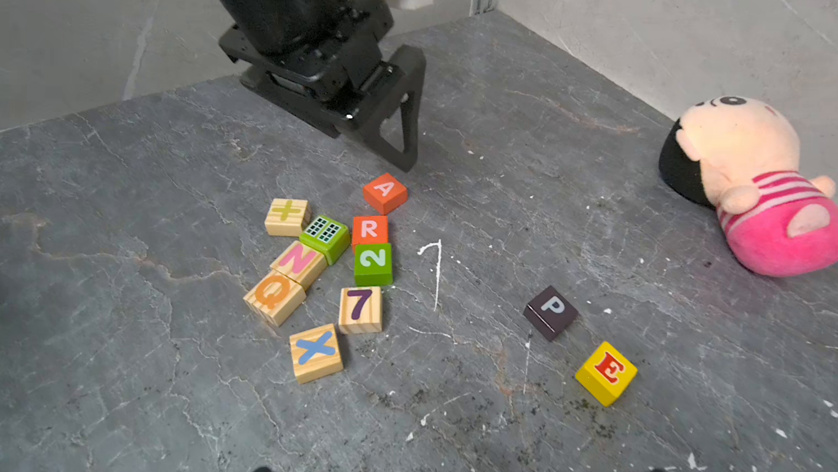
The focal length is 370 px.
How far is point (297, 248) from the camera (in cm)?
29.7
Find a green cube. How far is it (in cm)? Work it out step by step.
Pixel: (325, 235)
Edges: (310, 223), (344, 251)
Size in the image = √((344 − 310)² + (251 − 223)²) = 44 px
Actual size ≈ 3.4 cm
Distance = focal length × actual size ÷ size in the image = 370 × 3.4 ÷ 44 = 28.6 cm
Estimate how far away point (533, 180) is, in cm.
39.2
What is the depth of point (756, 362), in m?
0.294
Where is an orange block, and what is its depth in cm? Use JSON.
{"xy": [383, 194], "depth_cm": 33.9}
